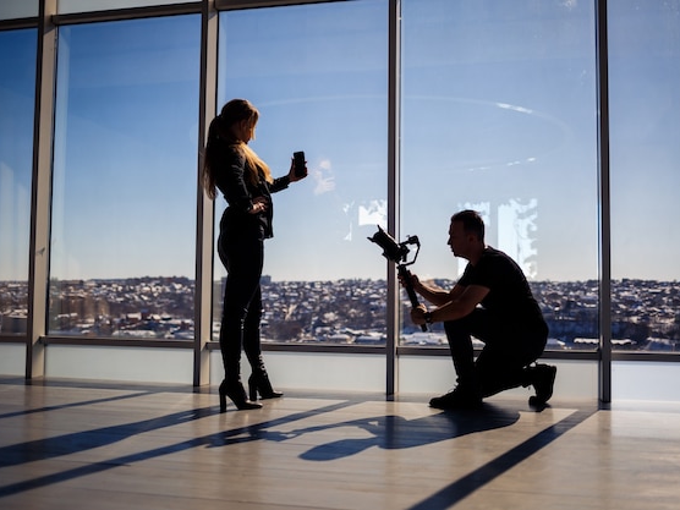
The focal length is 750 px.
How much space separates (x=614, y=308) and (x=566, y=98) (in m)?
1.16

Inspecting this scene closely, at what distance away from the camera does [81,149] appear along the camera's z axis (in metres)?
4.85

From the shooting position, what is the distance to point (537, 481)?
207cm

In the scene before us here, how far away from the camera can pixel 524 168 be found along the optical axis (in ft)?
13.3

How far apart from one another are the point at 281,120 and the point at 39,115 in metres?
1.58

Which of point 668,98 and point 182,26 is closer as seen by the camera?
point 668,98

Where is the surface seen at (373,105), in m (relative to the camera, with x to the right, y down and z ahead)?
(0.19, -0.86, 4.31)

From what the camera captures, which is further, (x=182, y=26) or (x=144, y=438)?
(x=182, y=26)

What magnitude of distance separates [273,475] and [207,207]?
255 cm

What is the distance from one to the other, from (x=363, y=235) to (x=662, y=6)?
6.62 ft

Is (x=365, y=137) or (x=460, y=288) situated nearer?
(x=460, y=288)

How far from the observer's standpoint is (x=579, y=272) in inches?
157

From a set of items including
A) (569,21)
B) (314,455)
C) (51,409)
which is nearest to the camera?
(314,455)

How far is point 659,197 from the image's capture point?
154 inches

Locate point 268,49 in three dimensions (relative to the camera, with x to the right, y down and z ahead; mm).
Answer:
(-431, -1240, 4542)

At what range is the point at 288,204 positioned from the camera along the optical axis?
442cm

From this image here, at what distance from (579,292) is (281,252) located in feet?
5.51

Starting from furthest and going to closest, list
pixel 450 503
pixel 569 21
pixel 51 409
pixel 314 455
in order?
pixel 569 21 > pixel 51 409 > pixel 314 455 > pixel 450 503

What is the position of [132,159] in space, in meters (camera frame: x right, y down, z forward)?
(-1.30, -0.60, 4.73)

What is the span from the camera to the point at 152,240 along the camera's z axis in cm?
461

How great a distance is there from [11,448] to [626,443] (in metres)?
2.11

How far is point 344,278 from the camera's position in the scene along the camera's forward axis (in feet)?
14.1

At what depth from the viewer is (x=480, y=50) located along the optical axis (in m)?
4.18
